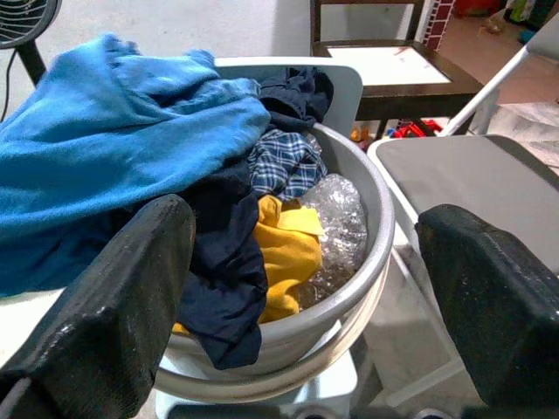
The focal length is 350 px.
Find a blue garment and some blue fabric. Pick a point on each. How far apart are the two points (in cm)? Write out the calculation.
Blue garment: pixel (295, 96), depth ≈ 44.3 cm
Blue fabric: pixel (222, 305), depth ≈ 25.3 cm
Offset in the image plane ≈ 22.0 cm
Depth offset = 44.3 - 25.3 = 19.0 cm
Total distance = √(offset in the image plane² + depth offset²) = √(22.0² + 19.0²) = 29.1 cm
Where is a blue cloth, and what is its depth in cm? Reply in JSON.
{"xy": [119, 128], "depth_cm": 25.6}
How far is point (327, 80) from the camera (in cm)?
51.0
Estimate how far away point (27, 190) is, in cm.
22.6
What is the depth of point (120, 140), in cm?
24.5
